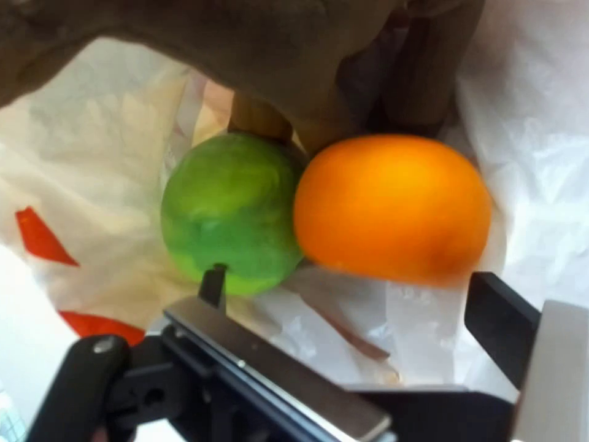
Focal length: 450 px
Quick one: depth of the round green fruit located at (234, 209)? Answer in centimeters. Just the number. 19
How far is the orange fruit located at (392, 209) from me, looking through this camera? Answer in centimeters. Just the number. 17
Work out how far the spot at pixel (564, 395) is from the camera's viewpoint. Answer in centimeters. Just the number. 9
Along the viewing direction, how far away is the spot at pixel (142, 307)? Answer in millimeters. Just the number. 212
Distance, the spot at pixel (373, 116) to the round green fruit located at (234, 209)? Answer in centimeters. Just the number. 7
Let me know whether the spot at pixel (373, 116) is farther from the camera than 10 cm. yes
